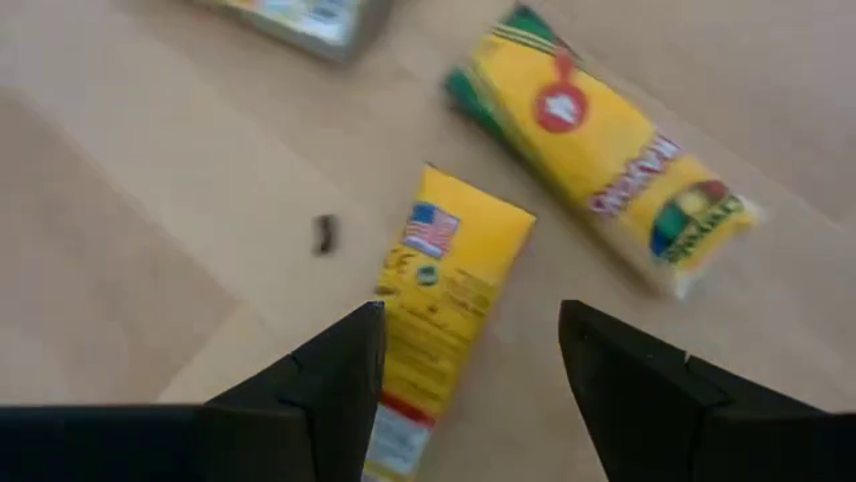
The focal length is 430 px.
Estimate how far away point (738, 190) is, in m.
0.136
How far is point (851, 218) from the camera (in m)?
0.134
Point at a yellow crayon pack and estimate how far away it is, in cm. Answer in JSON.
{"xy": [664, 212], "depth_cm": 11.3}
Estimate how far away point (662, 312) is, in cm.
12.7
